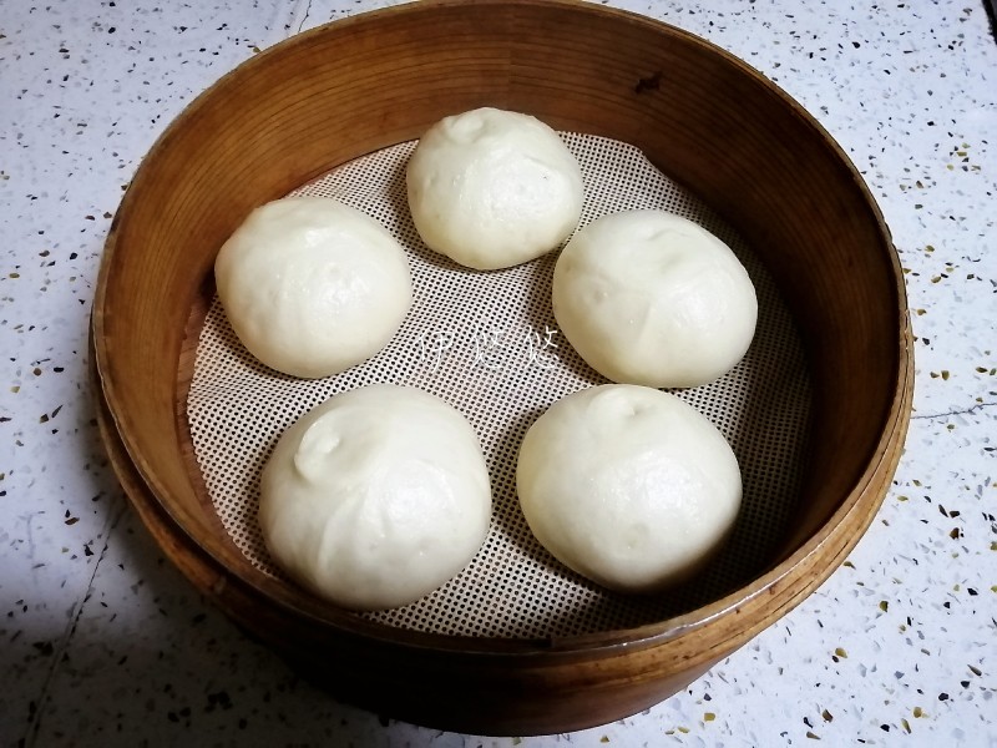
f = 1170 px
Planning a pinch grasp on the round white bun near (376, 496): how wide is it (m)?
0.083

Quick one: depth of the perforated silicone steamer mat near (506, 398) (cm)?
47.4

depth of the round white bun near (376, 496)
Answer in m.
0.407

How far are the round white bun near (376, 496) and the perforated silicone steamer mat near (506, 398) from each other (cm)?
8.7

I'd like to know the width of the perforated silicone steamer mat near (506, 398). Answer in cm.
24.7

